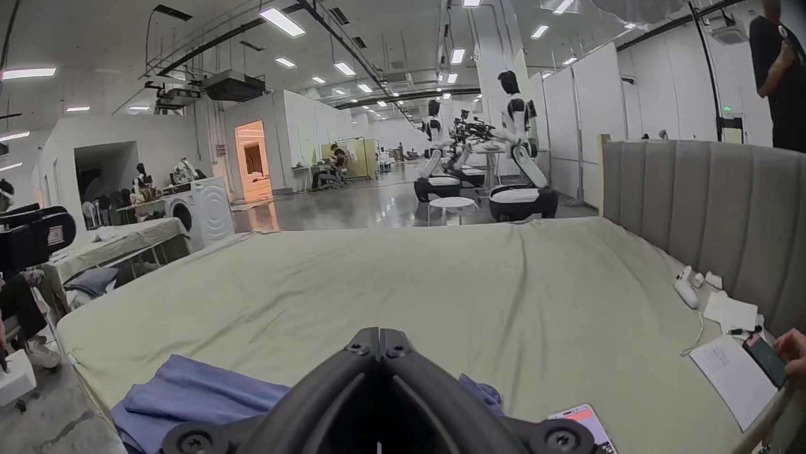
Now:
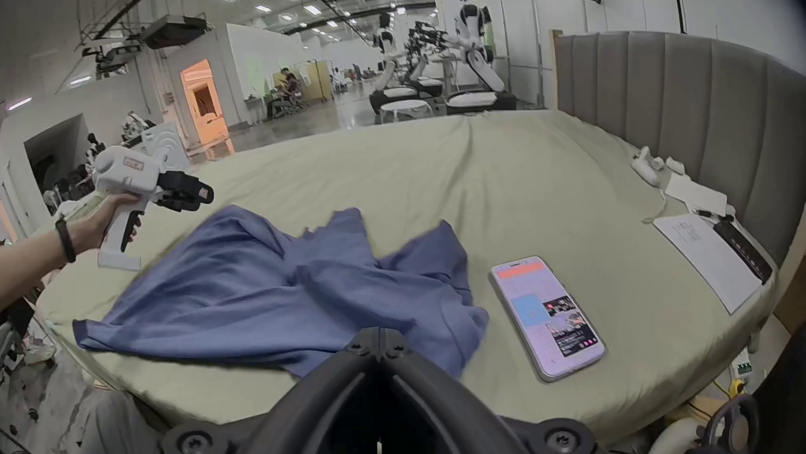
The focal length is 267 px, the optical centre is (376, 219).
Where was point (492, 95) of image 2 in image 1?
[535, 192]
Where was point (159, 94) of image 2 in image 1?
[212, 144]
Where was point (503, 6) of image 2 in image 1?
[545, 96]
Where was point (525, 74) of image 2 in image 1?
[566, 166]
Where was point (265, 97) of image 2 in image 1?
[312, 168]
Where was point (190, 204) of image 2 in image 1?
moved
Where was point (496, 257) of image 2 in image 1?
[552, 405]
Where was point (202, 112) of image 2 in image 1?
[250, 170]
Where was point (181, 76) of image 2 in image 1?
[235, 132]
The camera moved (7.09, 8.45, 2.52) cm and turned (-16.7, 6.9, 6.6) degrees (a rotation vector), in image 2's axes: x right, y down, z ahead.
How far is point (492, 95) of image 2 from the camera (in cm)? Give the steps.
Same point in image 1: (535, 192)
Lens distortion: too large to triangulate
Estimated depth ≈ 225.7 cm
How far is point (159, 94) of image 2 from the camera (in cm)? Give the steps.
Same point in image 1: (212, 144)
Lens distortion: too large to triangulate
Estimated depth ≈ 542.8 cm
